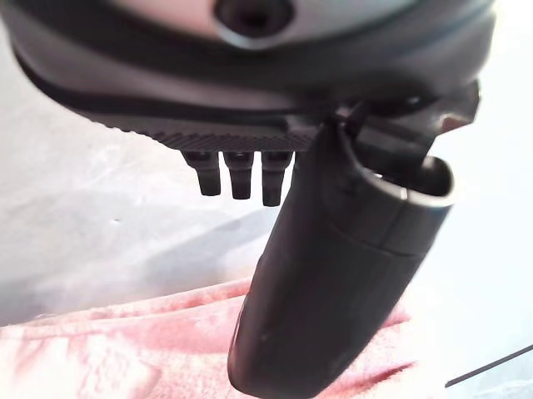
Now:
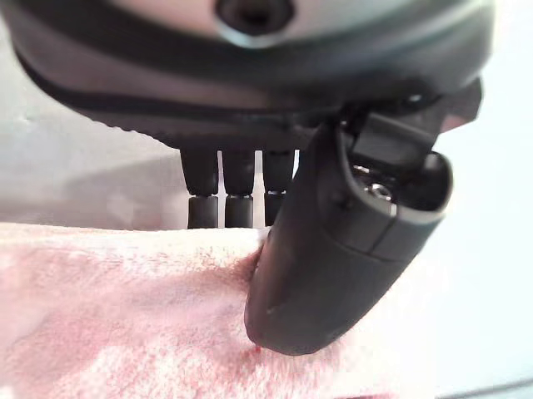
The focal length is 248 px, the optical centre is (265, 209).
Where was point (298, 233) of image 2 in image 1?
on the gripper
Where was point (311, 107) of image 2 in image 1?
on the gripper
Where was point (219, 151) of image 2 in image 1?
on the gripper
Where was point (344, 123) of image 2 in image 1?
on the gripper
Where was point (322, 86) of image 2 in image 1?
on the gripper
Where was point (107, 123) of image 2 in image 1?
on the gripper
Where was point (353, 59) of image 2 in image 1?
on the gripper
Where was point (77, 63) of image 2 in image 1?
on the gripper
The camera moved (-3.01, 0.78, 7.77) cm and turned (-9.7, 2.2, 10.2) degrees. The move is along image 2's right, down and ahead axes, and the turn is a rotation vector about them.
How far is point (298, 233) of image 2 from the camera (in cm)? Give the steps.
Same point in image 1: it moves with the camera, so can't triangulate
Depth by eye ≈ 10.8 cm
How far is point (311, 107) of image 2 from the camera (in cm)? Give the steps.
Same point in image 1: it moves with the camera, so can't triangulate
Depth by eye ≈ 5.2 cm
